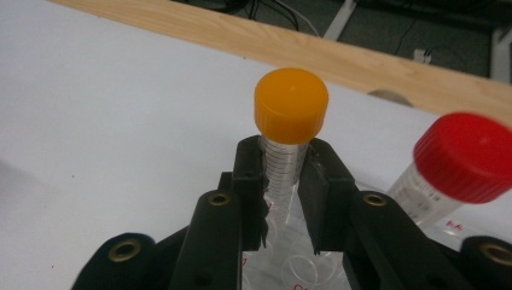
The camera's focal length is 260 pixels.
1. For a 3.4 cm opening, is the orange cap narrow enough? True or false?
true
